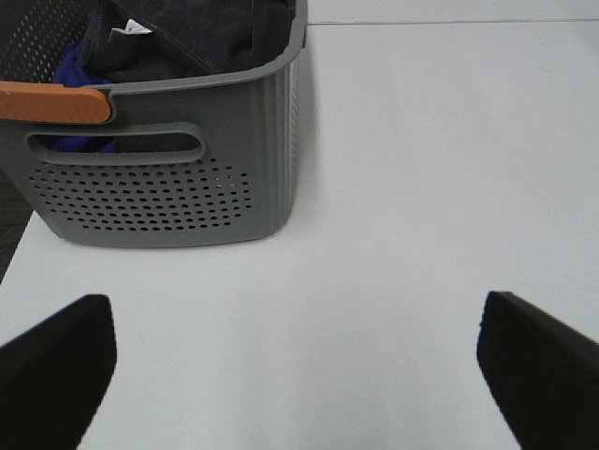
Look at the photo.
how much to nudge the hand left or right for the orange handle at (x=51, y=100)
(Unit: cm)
Left by 14.7 cm
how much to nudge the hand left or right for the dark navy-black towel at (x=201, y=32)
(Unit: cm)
Left by 8.7 cm
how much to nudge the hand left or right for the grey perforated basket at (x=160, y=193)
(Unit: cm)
Left by 10.5 cm
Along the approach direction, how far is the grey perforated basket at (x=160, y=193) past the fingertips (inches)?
9.7 in
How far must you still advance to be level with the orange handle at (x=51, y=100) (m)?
0.189 m
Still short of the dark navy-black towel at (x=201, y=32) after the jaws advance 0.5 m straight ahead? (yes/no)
No
